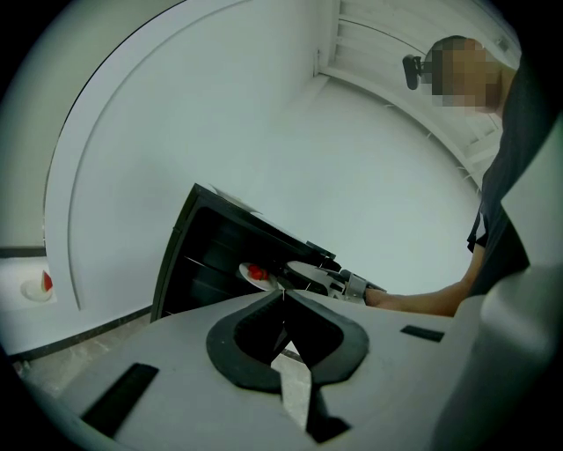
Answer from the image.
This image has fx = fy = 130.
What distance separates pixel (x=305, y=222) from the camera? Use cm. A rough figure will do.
The depth is 97 centimetres.

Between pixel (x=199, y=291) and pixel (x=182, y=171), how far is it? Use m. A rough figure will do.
It's about 0.57 metres.

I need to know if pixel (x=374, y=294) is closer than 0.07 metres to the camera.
Nope.

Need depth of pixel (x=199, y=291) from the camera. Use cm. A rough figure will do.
The camera is 51 centimetres from pixel (x=199, y=291).

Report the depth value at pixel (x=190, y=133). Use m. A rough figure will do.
0.45 metres or so.

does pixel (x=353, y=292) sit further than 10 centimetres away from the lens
Yep.

